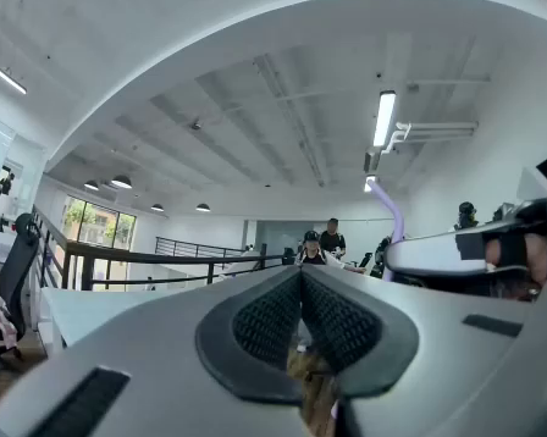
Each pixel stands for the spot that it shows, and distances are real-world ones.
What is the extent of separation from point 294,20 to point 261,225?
6922 millimetres

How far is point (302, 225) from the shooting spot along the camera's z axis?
6.792 m

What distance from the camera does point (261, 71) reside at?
1.880 meters

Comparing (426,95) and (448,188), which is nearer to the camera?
(426,95)

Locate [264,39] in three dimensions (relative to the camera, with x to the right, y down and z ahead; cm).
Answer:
(-7.9, -88.0, 65.7)

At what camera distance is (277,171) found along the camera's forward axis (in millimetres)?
5433

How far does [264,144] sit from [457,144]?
4.188 meters

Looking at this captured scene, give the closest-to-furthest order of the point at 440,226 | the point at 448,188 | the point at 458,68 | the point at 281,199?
the point at 458,68 → the point at 448,188 → the point at 440,226 → the point at 281,199

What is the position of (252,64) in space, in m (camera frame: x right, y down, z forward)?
(-0.368, -2.095, 1.991)

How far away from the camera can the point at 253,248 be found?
7324mm

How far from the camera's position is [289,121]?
2849 millimetres

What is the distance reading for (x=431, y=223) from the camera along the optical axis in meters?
3.564

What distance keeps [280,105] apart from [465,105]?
3088 mm

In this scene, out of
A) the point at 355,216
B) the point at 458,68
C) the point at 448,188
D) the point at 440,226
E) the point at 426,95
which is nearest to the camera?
the point at 458,68

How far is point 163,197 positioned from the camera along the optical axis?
802.9cm

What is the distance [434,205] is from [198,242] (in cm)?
802.1

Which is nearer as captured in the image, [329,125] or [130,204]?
[329,125]

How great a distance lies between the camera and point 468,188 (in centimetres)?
207.9

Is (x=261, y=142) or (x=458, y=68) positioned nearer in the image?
(x=458, y=68)

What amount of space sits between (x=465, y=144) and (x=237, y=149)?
16.745 ft

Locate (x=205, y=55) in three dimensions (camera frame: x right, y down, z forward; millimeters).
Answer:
(-417, -875, 759)

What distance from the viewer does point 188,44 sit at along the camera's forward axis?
69.2 cm

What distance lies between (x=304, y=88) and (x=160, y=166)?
18.575 ft
